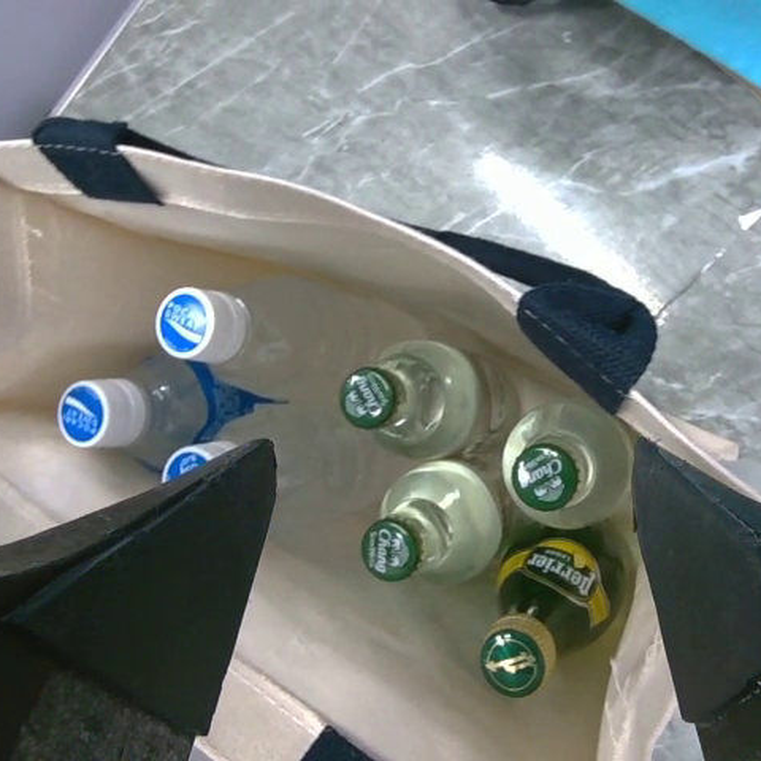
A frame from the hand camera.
1. Suppose the beverage bottle at (566,455) gets flicked horizontally so it crosses the whole picture before leaving. Does it go left or right?
left
2. Mirror this picture across its vertical midline: is the beverage bottle at (566,455) now left or right of centre?
left
3. Compared with the right side of the image, does the left side show more or less of the green Perrier bottle at (560,585)?
less
